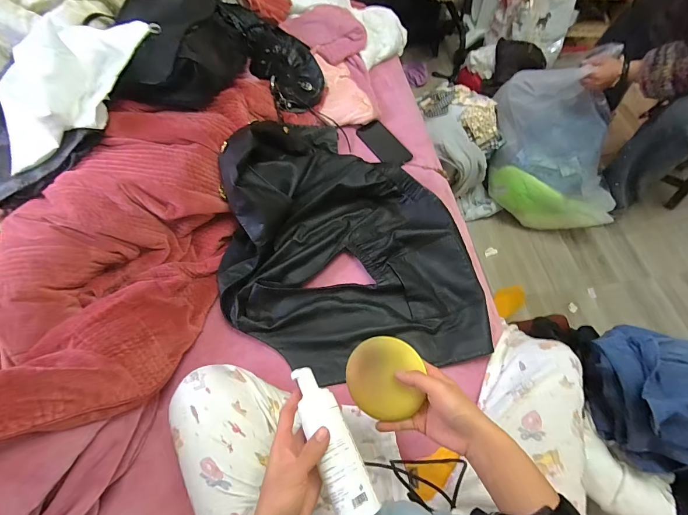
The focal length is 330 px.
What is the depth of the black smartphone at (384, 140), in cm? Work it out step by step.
Opposite edges: (363, 125), (402, 165)
Real size across the line of sight ≈ 15.3 cm
Size in pixels = √((402 - 363)² + (165 - 125)²) = 56 px
Distance = focal length × real size / size in pixels = 330 × 15.3 / 56 = 90.2 cm
